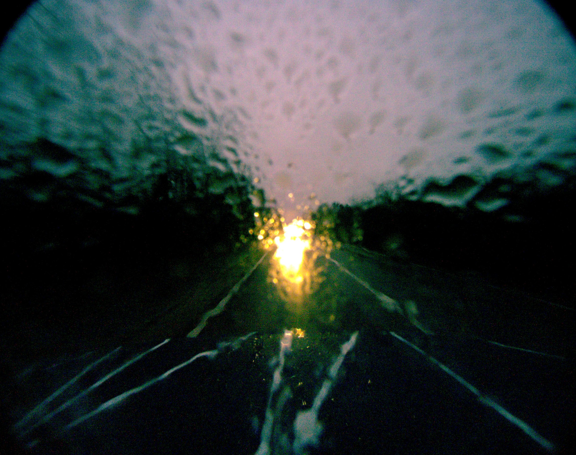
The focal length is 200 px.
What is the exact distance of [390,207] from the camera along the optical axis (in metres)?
40.2

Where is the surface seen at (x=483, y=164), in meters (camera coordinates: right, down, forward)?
(18.61, -6.28, 19.40)

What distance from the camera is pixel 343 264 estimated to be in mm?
8809

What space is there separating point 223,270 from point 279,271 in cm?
325

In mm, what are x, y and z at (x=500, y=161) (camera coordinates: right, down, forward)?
(20231, -6554, 19356)

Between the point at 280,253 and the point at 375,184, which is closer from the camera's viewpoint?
the point at 280,253

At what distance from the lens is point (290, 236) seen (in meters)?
28.0

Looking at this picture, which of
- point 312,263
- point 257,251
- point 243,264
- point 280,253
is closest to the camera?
point 312,263

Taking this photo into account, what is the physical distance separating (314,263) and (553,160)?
75.8 feet

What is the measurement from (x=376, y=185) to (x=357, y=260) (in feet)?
249

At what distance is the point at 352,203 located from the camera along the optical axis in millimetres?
30809

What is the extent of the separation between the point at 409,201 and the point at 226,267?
121 feet

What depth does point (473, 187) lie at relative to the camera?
25.2 m

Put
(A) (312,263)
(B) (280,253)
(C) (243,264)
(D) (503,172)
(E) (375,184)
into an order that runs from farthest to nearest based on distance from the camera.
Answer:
(E) (375,184), (D) (503,172), (B) (280,253), (C) (243,264), (A) (312,263)

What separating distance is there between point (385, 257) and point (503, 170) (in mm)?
17909

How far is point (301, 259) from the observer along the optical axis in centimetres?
1050

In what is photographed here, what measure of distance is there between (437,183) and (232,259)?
108 ft

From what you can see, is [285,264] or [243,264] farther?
[243,264]

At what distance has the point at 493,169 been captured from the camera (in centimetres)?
1918

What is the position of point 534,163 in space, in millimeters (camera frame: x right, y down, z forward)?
(20450, -5493, 16882)

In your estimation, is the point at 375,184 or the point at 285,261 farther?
the point at 375,184

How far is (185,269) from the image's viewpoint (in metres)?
9.90

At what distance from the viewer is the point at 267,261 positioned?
1011cm
